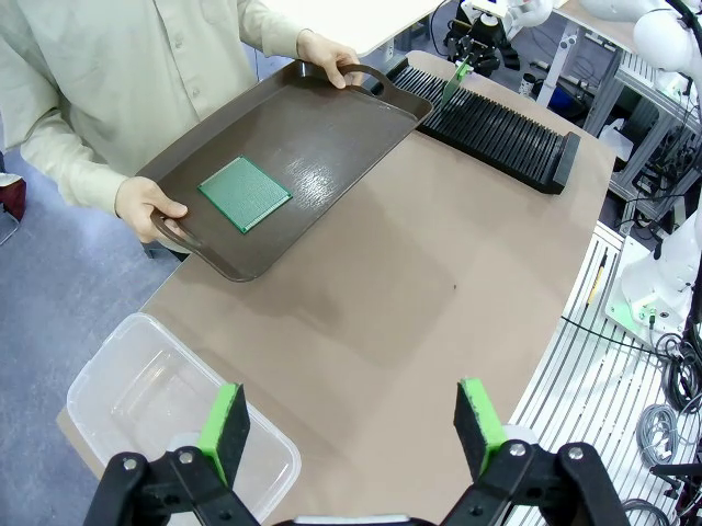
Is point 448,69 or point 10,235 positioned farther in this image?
point 10,235

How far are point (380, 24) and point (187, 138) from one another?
76.4 cm

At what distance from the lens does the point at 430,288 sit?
636 mm

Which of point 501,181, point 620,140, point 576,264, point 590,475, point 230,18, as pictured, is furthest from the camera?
point 620,140

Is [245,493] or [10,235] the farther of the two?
[10,235]

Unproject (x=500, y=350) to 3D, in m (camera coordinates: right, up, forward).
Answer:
(0.237, -0.130, 0.589)

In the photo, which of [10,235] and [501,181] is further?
[10,235]

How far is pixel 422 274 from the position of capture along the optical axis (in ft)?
2.125

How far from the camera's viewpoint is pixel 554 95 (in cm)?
207.3

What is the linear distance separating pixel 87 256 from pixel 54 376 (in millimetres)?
609

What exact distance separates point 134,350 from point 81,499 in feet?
4.314

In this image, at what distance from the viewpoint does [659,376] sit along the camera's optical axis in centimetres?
68.0

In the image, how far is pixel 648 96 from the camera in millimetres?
1191

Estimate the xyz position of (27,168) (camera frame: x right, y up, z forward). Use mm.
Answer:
(-2144, 663, 1933)

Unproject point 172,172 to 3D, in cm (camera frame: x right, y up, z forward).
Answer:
(-27.5, 14.7, 55.5)

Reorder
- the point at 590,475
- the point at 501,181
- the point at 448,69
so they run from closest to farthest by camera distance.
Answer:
1. the point at 590,475
2. the point at 501,181
3. the point at 448,69

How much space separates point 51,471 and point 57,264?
1.028 meters

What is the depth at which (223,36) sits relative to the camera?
1.830ft

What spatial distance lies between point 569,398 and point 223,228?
0.700m

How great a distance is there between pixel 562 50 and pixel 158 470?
1.837 m

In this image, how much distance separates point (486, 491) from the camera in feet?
0.262

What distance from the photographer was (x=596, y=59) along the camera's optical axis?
243.4 centimetres

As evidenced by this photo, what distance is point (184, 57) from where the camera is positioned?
516mm
